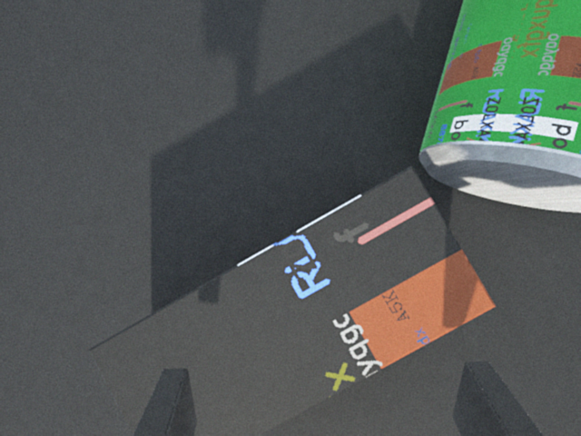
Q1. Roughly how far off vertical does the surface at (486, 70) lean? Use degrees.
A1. Approx. 36°

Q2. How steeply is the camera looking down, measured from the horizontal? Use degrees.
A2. Approx. 86°

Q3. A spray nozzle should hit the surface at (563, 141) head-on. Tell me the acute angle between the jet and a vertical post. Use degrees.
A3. Approx. 12°

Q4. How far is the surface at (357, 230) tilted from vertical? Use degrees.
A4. Approx. 90°

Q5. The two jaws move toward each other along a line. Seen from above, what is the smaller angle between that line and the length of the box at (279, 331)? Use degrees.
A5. Approx. 28°

